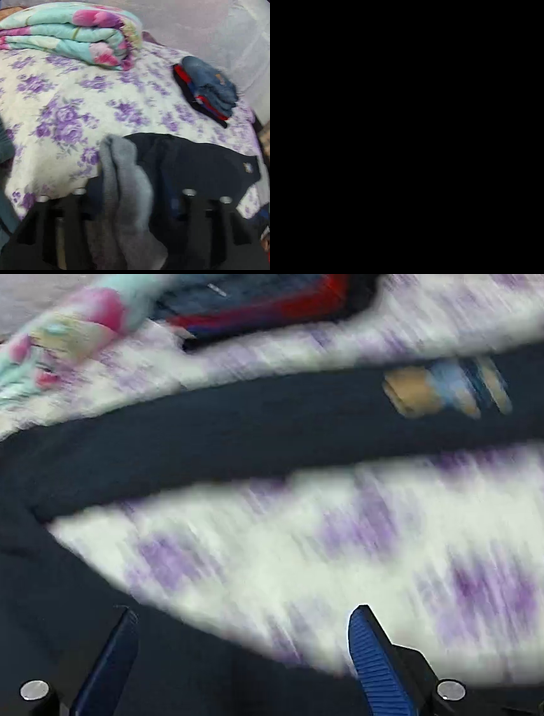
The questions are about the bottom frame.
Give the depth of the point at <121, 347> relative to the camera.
59.4 centimetres
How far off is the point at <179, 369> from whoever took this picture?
40.9 centimetres
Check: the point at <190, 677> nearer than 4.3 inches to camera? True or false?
False
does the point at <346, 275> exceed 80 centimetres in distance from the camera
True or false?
False
